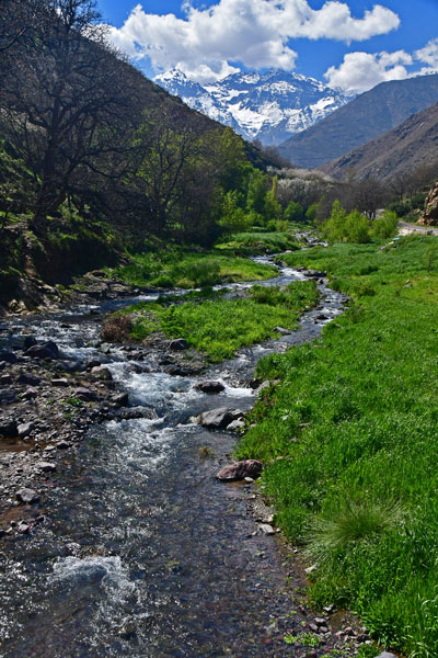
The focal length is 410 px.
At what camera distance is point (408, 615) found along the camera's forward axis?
4898 mm

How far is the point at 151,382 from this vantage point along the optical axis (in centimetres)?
1563

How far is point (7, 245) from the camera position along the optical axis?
84.7 feet

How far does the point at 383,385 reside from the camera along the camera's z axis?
1230 centimetres

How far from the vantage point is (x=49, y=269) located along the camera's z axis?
96.0 feet

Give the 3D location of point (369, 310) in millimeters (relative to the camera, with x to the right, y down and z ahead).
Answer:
(9243, -1109, 25078)

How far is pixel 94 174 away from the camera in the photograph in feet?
128

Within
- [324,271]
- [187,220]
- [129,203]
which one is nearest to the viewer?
[129,203]

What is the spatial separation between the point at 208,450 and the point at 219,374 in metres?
6.21

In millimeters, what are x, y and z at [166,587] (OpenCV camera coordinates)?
(-806, 3997, 6332)

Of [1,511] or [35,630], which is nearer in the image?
[35,630]

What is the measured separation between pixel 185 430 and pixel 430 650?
8.25 meters

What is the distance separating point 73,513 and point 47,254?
25118mm

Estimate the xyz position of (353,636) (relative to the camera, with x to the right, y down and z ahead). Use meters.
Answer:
(1.72, 3.94, 5.25)

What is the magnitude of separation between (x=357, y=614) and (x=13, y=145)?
160 feet

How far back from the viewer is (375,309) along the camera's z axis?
25.3 meters

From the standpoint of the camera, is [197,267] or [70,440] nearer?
[70,440]

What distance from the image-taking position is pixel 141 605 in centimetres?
599

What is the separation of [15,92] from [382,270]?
35875mm

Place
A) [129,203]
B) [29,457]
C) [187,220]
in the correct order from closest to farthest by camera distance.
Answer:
[29,457]
[129,203]
[187,220]

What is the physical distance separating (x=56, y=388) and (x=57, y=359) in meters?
3.28

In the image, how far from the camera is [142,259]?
43.7 m

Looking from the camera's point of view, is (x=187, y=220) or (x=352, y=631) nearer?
(x=352, y=631)
